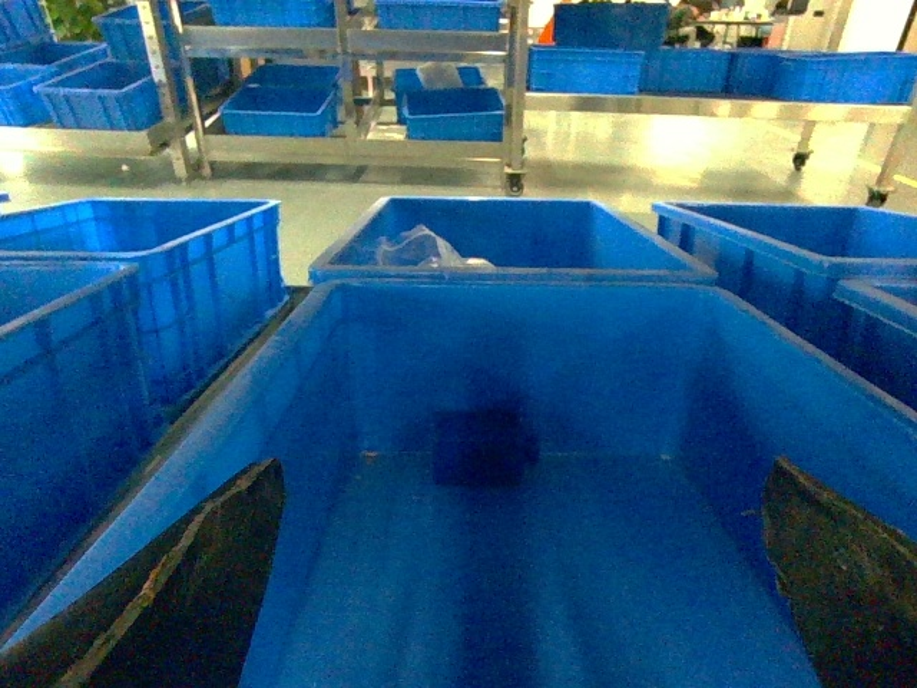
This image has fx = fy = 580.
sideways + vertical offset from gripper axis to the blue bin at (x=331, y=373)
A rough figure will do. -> Go 4 in left and 6 in down.
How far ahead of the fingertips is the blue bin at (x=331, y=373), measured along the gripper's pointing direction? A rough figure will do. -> That'd be 11 in.
